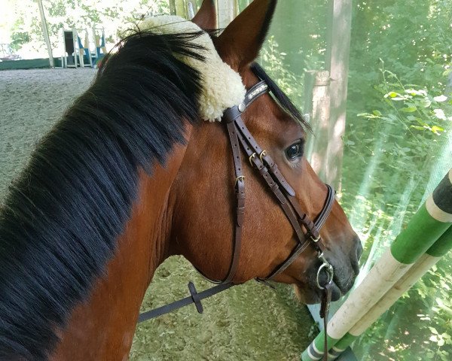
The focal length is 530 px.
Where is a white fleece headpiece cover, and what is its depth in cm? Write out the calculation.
Pixel: (210, 69)
Edge pixels: (166, 15), (232, 106)
Apparent size = √((232 - 166)² + (106 - 15)²) = 112 px
Actual size ≈ 22.3 cm
Distance from the camera = focal length · actual size / apparent size = 530 · 22.3 / 112 = 105.5 cm
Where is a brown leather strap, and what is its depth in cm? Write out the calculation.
Pixel: (239, 200)
Edge pixels: (230, 281), (233, 123)
Apparent size = √((233 - 230)² + (281 - 123)²) = 158 px
Actual size ≈ 32.6 cm
Distance from the camera = focal length · actual size / apparent size = 530 · 32.6 / 158 = 109.4 cm
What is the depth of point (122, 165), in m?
0.969
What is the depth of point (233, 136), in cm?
108.1
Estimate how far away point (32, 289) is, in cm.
89.1
